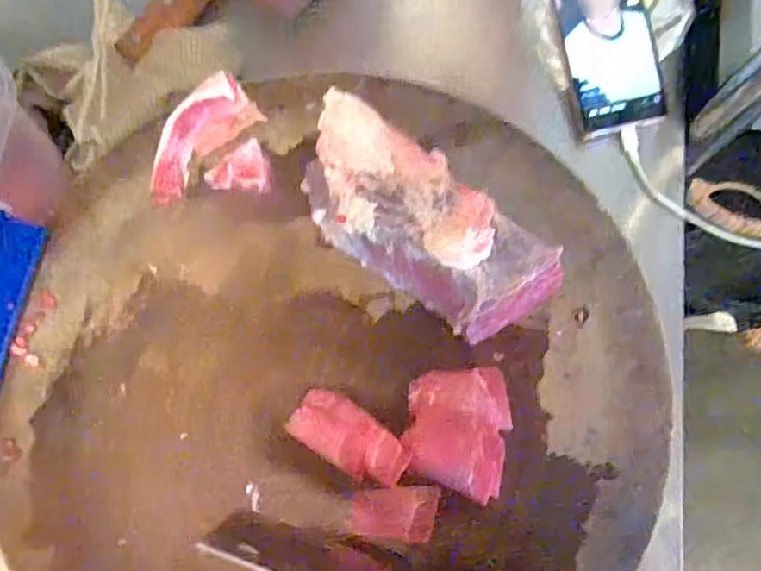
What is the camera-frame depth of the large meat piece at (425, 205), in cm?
38.4
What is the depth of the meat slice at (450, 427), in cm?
38.0
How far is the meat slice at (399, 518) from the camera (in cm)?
37.7
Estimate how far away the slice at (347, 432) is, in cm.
37.4
